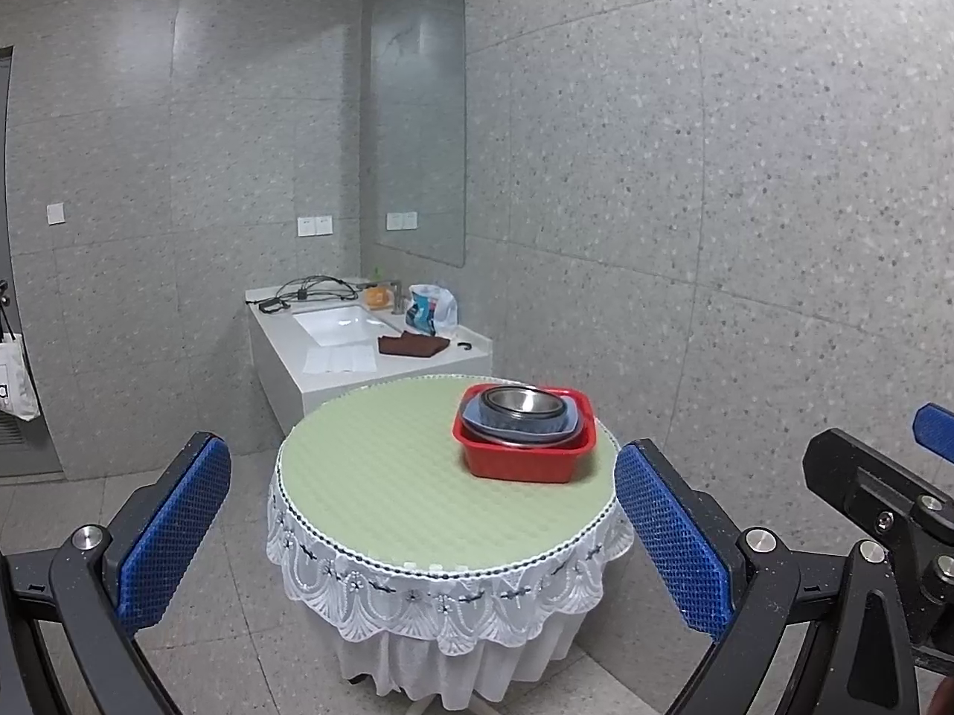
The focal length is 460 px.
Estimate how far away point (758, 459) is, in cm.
66.0
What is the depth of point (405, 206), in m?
1.82
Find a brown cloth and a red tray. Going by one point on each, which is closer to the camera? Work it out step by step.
Brown cloth: at (412, 345), depth ≈ 143.5 cm
Red tray: at (487, 460), depth ≈ 66.0 cm
Depths: 66.0 < 143.5
Closer to the camera: red tray
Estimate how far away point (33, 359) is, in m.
1.60
